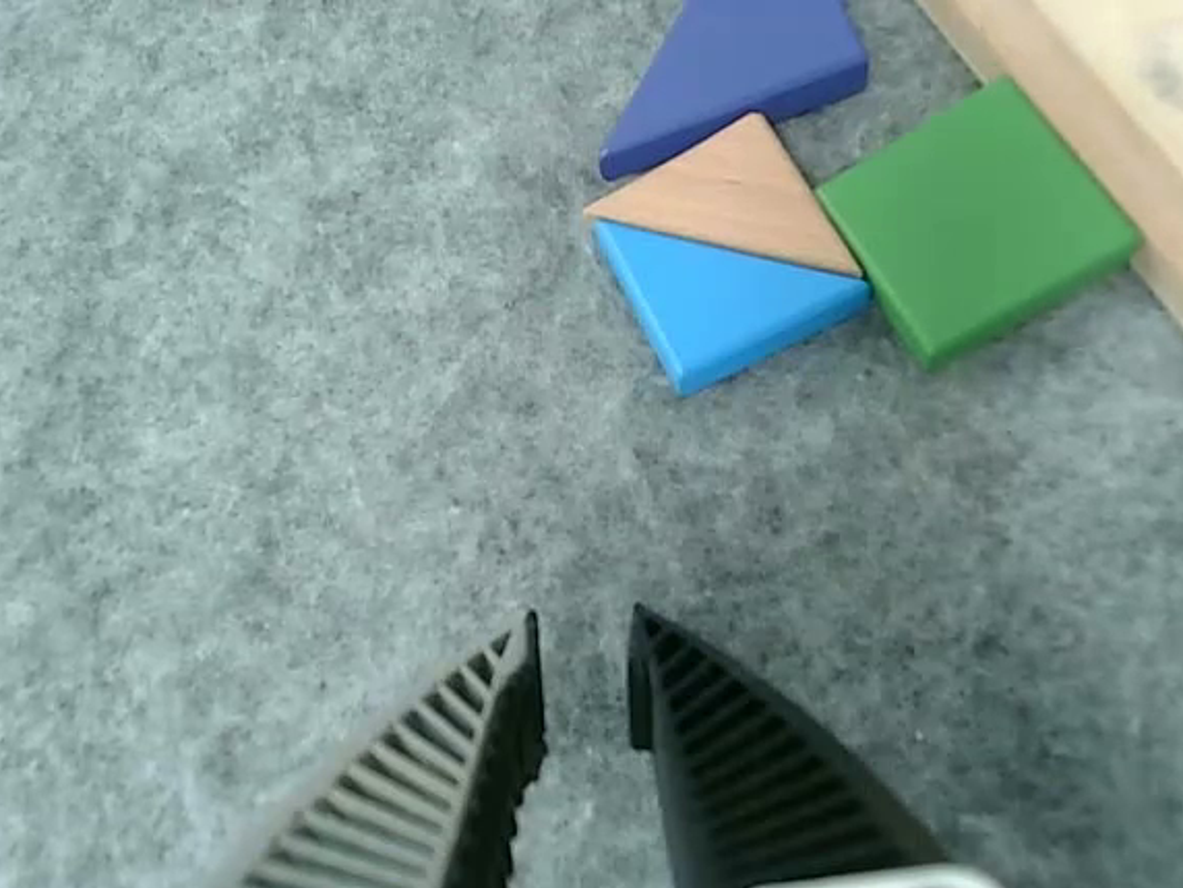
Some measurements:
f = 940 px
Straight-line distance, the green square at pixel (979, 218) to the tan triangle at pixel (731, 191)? Looks like 0.039 m.
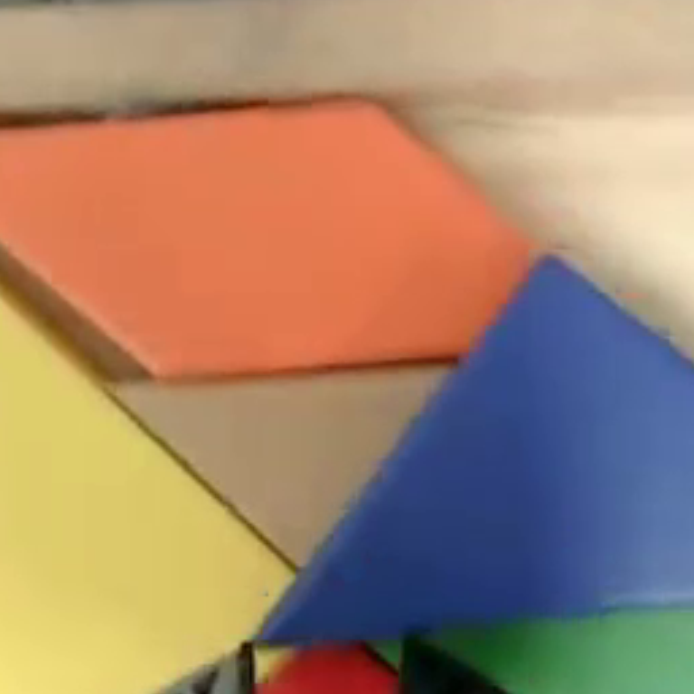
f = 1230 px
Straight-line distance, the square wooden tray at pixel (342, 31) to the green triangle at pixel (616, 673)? Looks like 0.069 m.
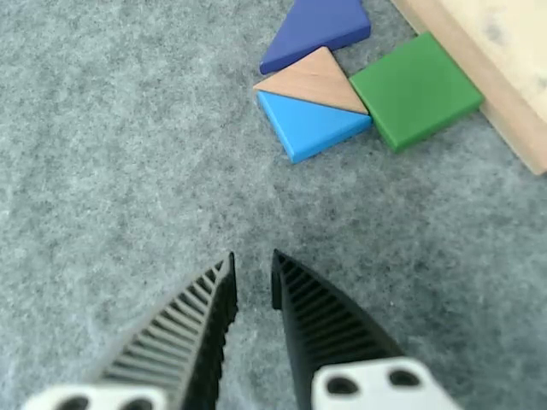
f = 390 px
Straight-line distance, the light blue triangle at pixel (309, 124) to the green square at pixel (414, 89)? Looks like 0.041 m.
